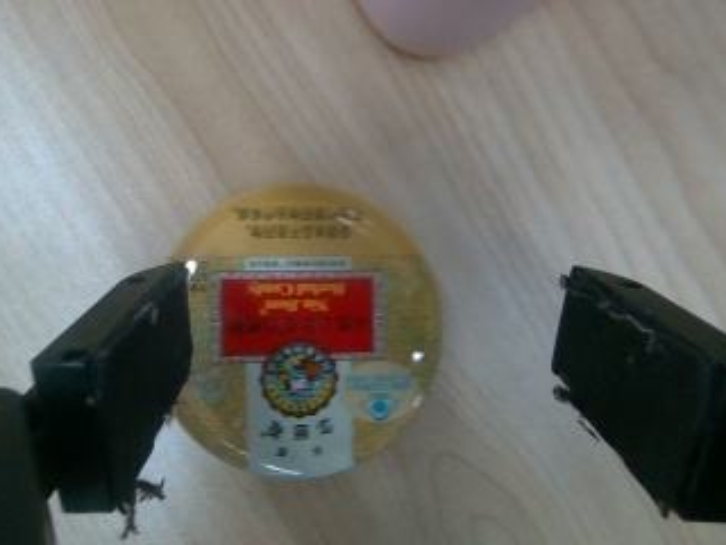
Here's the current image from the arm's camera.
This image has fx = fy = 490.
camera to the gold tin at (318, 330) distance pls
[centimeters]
11.6 cm.
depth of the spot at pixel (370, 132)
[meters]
0.145 m.
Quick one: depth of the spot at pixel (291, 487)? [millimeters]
137 mm.
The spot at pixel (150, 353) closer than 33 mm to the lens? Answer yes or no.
No.
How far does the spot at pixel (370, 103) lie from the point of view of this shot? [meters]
0.145 m.
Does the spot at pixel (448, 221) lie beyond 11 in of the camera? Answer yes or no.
No.
